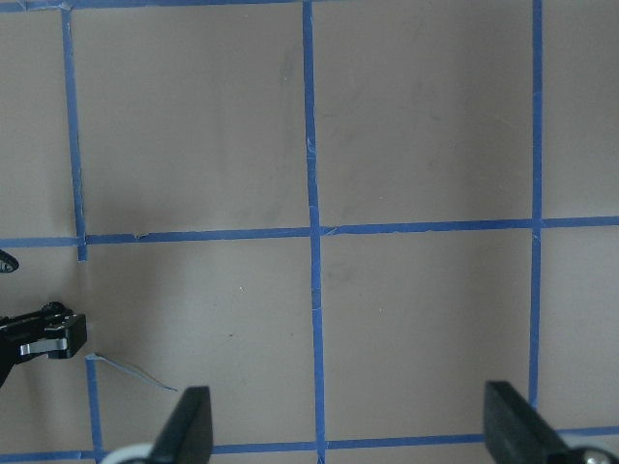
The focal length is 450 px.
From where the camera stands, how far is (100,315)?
1.584 feet

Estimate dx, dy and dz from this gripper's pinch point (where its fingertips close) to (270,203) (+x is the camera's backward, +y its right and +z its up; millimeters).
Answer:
(-314, -55, 88)

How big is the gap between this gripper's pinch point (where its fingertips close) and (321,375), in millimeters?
349

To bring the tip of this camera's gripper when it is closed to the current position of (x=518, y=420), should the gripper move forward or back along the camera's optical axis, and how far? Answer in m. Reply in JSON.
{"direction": "back", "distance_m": 0.040}

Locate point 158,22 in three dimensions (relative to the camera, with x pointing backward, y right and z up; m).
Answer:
(-0.454, -0.155, 0.212)

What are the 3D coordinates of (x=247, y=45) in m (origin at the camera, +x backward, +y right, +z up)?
(-0.458, -0.066, 0.190)

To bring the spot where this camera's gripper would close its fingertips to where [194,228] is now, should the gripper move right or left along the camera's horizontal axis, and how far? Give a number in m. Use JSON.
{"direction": "left", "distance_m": 0.135}

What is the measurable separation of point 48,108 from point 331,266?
0.334 m

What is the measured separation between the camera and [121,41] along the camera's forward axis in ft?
1.492

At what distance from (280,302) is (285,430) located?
14.6 cm

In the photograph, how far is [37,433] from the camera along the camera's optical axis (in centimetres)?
49.4

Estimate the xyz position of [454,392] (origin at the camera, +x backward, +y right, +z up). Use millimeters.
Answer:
(-500, 158, -179)

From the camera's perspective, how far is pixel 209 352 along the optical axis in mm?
489

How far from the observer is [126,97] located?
0.461 metres

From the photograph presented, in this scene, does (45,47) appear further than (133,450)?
No

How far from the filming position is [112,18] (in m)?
0.453

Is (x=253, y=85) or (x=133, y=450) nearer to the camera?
(x=253, y=85)

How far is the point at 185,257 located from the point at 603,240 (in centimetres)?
45.1

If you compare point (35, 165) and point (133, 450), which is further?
point (133, 450)

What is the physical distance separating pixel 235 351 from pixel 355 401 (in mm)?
144

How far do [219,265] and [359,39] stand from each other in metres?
0.276

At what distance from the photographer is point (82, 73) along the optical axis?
0.457 m

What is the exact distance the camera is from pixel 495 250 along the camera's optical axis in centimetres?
48.5

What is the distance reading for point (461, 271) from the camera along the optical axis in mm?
486

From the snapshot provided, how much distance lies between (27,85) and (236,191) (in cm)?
23.8
